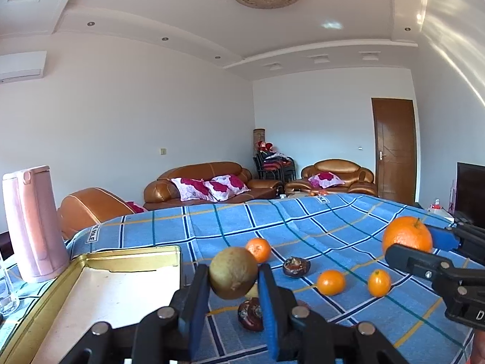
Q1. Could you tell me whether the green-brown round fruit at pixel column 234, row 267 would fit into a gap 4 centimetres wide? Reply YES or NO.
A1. YES

